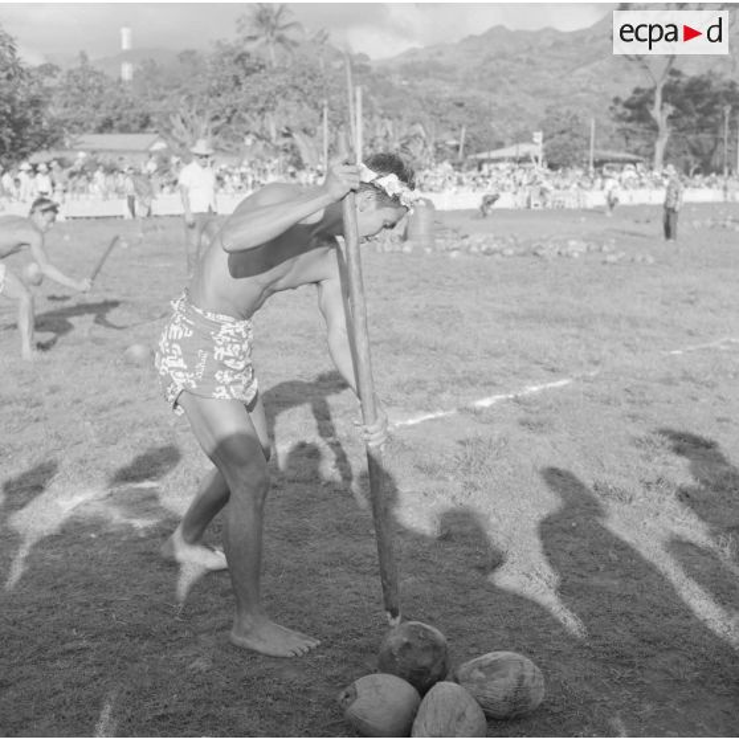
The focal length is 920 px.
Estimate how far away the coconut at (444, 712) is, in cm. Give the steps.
Opposite edges: (412, 723), (487, 723)
Physical size ≈ 24.7 cm
Size in the image = 487 - 412 = 75 px
Distance from the camera = focal length × physical size / size in the image = 920 × 24.7 / 75 = 303.0 cm
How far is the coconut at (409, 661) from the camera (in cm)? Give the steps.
Opposite edges: (419, 621), (419, 692)
Physical size ≈ 26.6 cm
Size in the image = 692 - 621 = 71 px
Distance from the camera = focal length × physical size / size in the image = 920 × 26.6 / 71 = 344.7 cm
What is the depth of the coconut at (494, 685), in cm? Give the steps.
Opposite edges: (454, 679), (544, 679)
Physical size ≈ 31.8 cm
Size in the image = 544 - 454 = 90 px
Distance from the camera = focal length × physical size / size in the image = 920 × 31.8 / 90 = 325.1 cm
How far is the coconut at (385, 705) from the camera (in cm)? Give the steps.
Opposite edges: (339, 700), (421, 699)
Physical size ≈ 28.1 cm
Size in the image = √((421 - 339)² + (700 - 699)²) = 82 px
Distance from the camera = focal length × physical size / size in the image = 920 × 28.1 / 82 = 315.3 cm
